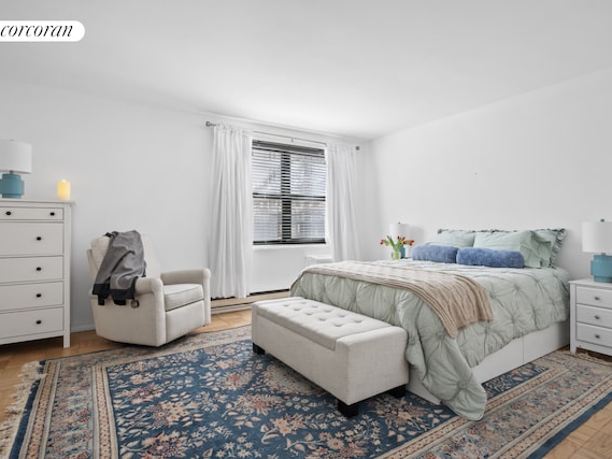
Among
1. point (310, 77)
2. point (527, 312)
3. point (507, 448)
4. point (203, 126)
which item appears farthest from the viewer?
point (203, 126)

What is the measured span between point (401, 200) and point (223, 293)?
2.89 m

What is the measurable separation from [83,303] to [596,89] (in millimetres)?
5447

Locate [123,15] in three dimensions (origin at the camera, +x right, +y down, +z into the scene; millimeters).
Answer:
(-1229, -1442, 2340)

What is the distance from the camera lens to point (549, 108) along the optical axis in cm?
345

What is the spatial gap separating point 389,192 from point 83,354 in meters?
4.31

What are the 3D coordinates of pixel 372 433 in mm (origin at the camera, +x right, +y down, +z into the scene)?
(342, 1043, 1753)

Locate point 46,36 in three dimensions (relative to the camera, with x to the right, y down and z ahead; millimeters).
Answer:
(-1912, -1430, 2577)

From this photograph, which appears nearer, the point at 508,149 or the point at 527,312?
the point at 527,312

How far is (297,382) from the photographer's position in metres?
2.36

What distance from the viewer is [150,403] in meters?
2.11

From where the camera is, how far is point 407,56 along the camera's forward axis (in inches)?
113

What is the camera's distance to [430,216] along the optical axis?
4697 mm

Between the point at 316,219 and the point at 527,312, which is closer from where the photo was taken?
the point at 527,312

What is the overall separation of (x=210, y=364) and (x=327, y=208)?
3.17 meters

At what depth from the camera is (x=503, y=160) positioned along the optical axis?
3.85 m

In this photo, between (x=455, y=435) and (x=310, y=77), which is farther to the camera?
(x=310, y=77)

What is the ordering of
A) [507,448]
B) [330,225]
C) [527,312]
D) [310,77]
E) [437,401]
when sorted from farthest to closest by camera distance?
[330,225], [310,77], [527,312], [437,401], [507,448]

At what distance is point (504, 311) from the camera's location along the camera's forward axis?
95.9 inches

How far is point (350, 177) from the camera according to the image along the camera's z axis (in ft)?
18.1

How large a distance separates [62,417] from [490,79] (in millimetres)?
4251

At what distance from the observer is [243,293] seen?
445cm

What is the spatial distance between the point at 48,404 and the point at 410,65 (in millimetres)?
3649
